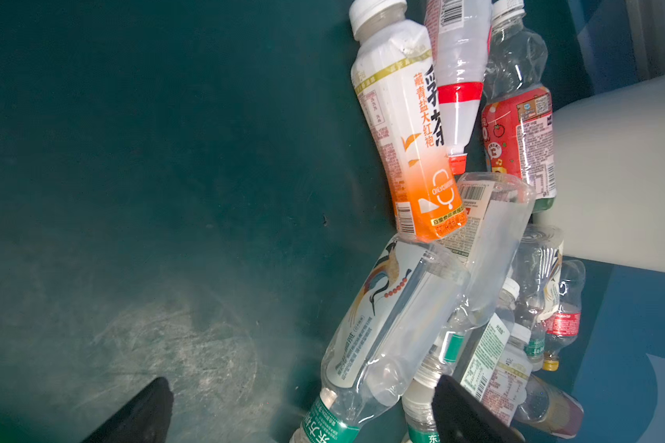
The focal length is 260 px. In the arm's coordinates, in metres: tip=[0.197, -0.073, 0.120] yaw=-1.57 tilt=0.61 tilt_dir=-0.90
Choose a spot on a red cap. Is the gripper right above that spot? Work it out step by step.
Red cap: pixel (459, 166)
Where the gripper would land: (225, 291)
Gap right in the picture ≈ 0.216 m
Gap up in the picture ≈ 0.092 m
Picture right, in the arm's axes = (cos(yaw), sin(yaw)) = (cos(-1.57), sin(-1.57)) = (0.001, -1.000)
Picture up, in the arm's axes = (-sin(yaw), cos(yaw)) = (1.000, 0.001)
Move = gap right × picture right + gap up × picture up = 0.216 × (0.001, -1.000) + 0.092 × (1.000, 0.001) = (0.092, -0.216) m
New position = tip + move = (0.197, -0.073) + (0.092, -0.216) = (0.289, -0.289) m
Distance to move = √(0.092² + (-0.216)²) = 0.235 m
Lined up (within 0.02 m)? 0.235 ≥ 0.02, so no
